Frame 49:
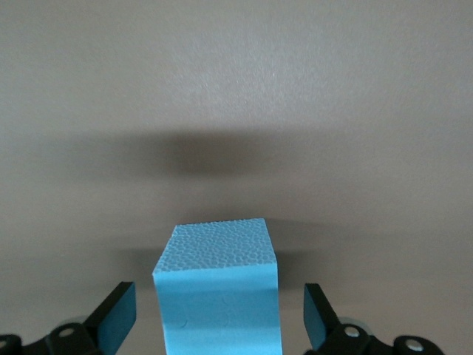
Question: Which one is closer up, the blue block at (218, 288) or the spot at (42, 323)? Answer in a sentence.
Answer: Weighing the blue block at (218, 288) against the spot at (42, 323) for camera distance, the nearer is the blue block at (218, 288).

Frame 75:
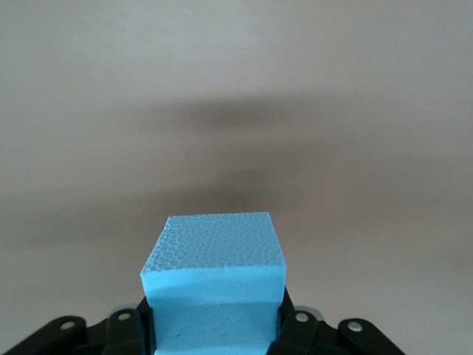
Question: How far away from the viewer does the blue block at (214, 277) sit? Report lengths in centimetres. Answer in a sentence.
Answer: From where the picture was taken, the blue block at (214, 277) is about 13.2cm away.

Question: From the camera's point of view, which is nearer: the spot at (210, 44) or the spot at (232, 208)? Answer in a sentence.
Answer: Of the spot at (210, 44) and the spot at (232, 208), the shallower in depth is the spot at (210, 44).

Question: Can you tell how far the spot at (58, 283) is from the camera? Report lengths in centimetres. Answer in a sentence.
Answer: In this image, the depth of the spot at (58, 283) is roughly 34.1cm.

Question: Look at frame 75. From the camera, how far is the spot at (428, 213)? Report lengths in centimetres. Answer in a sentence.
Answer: The distance between the lens and the spot at (428, 213) is 33.9cm.

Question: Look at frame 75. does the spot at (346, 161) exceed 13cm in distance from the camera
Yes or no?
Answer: Yes

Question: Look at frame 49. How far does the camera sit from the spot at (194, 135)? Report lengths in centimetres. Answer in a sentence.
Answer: The photo places the spot at (194, 135) at a depth of 17.2cm.

